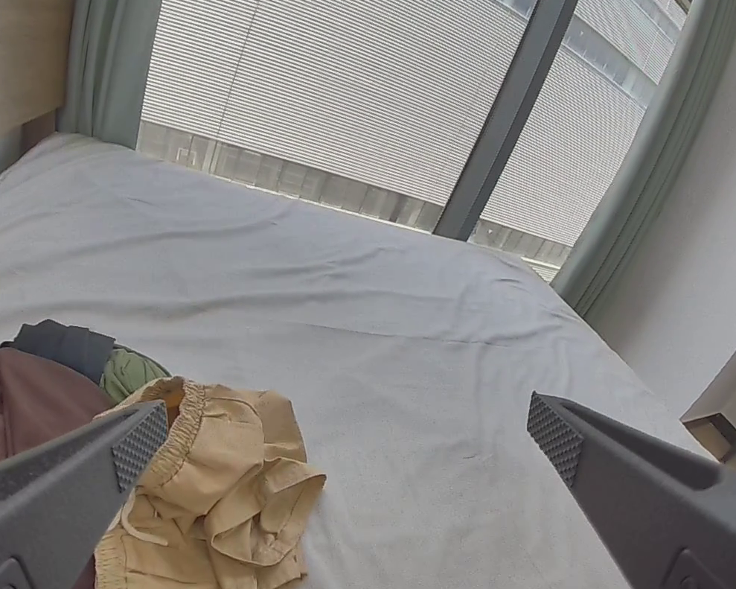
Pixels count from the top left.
Tell me the distance from the viewpoint to pixel (355, 435).
1. 0.6 m
2. 1.3 m
1
what is distance of pixel (635, 265) to the camera
1. 3.3 m
2. 1.9 m
2
What depth would a depth sensor at the camera report for pixel (221, 277)?
1. 1.4 m
2. 0.8 m
2
